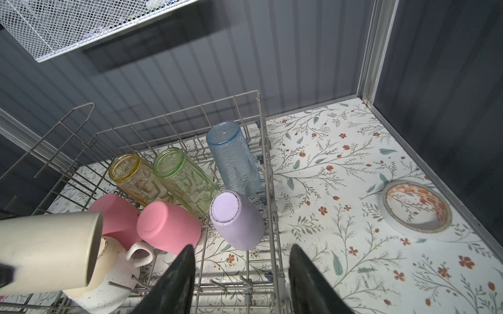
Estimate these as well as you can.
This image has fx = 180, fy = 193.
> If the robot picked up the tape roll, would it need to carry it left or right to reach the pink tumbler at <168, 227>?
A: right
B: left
B: left
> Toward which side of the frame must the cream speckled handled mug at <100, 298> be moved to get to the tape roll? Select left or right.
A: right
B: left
A: right
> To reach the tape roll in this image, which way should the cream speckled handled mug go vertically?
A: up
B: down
A: up
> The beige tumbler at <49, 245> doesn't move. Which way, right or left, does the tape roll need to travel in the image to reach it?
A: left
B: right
A: left
